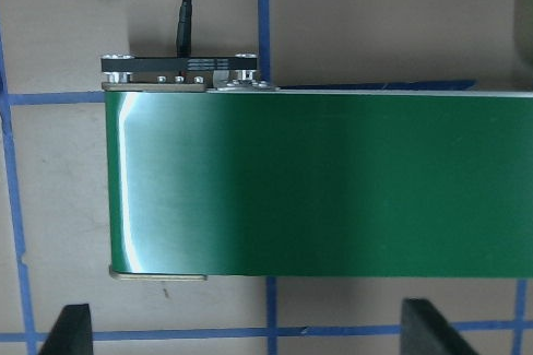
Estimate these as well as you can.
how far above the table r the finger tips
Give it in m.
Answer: The drop is 0.309 m.
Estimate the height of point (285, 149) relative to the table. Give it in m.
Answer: It's 0.073 m up.
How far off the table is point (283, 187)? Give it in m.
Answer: It's 0.074 m up.
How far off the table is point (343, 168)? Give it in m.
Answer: Its height is 0.074 m.
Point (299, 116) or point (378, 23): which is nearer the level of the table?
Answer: Point (378, 23) is lower.
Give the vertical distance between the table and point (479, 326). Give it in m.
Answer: Its height is 0.000 m.
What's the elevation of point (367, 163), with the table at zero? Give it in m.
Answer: It's 0.074 m up.
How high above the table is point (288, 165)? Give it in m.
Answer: It's 0.074 m up.
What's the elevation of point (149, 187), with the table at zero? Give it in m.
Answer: It's 0.075 m up.
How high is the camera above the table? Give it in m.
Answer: It's 0.456 m up.
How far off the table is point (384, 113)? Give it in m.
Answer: Its height is 0.072 m.
